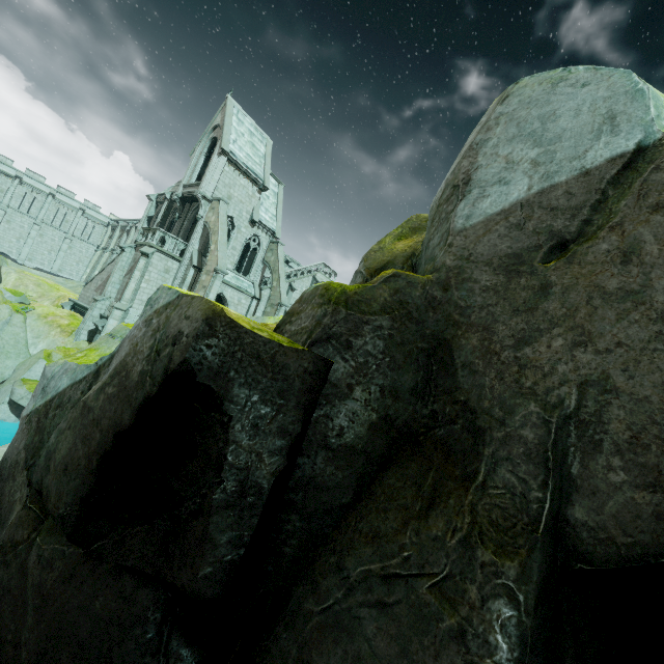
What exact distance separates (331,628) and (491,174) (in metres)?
4.20

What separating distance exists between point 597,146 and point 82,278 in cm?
6375

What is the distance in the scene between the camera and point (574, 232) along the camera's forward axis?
9.07 feet

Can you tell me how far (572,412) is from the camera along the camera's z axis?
2.25m

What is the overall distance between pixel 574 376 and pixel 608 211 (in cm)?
144

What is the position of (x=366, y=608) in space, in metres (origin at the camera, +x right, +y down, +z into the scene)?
(0.25, 2.00, 2.40)

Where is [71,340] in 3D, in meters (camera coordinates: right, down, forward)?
(-19.44, 0.66, 24.73)

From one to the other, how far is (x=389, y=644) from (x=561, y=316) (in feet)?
8.45

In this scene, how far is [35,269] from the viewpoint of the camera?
46.9 metres

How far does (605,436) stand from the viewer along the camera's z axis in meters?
2.16

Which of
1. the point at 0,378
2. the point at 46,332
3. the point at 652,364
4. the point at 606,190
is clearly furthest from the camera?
the point at 46,332

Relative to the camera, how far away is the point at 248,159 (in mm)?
29625

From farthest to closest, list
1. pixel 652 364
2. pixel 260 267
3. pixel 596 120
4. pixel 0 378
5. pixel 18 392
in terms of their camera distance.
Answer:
1. pixel 260 267
2. pixel 0 378
3. pixel 18 392
4. pixel 596 120
5. pixel 652 364

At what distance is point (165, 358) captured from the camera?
2.67 meters

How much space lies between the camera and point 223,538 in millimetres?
2619

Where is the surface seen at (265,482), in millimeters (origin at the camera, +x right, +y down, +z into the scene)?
(-541, 1219, 2682)

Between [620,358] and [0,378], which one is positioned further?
[0,378]

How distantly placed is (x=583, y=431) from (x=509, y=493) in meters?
0.64

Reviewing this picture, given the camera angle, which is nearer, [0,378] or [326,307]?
[326,307]

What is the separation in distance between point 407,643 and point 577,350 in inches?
89.2

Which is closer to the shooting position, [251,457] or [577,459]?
[577,459]

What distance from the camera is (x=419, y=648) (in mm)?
2098

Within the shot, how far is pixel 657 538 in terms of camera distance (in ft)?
6.37
